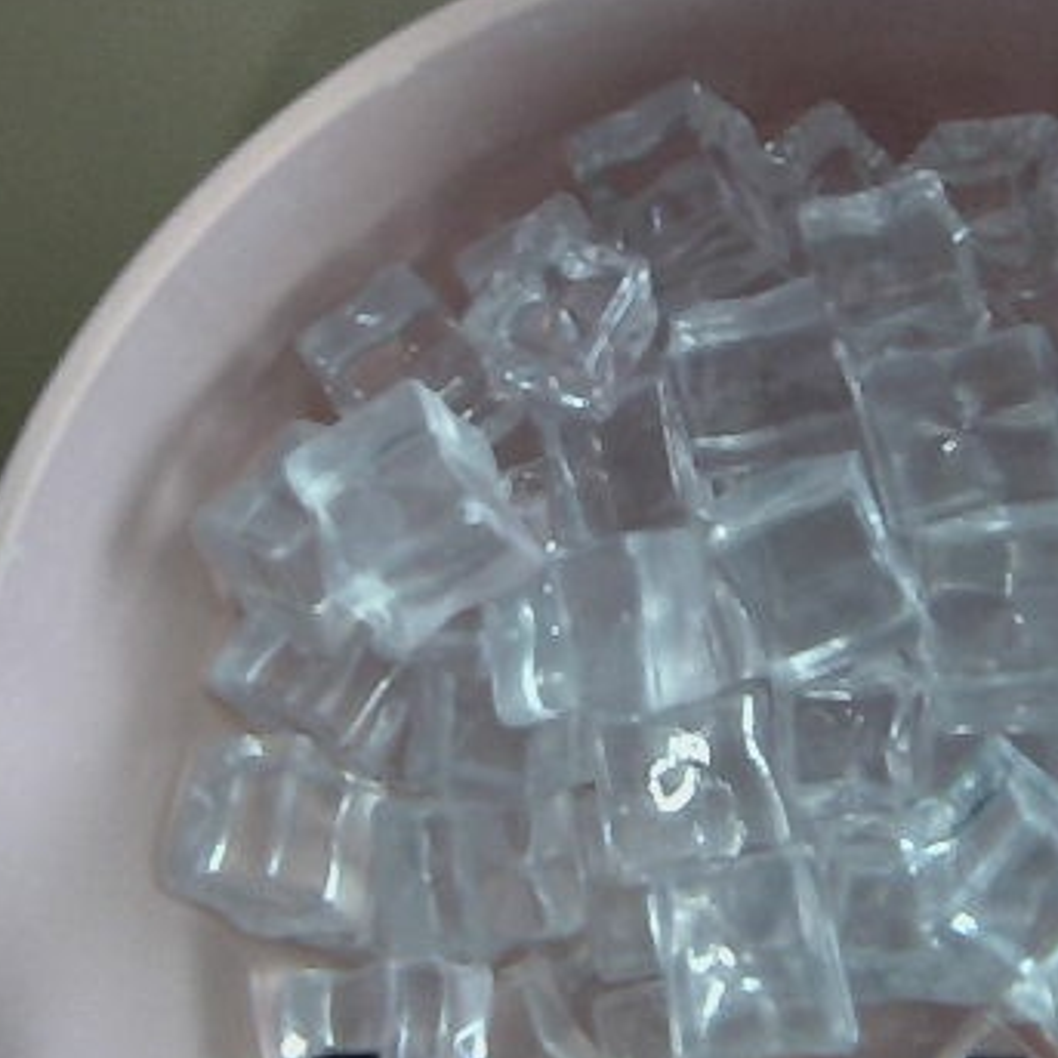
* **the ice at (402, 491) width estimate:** 2.5 cm
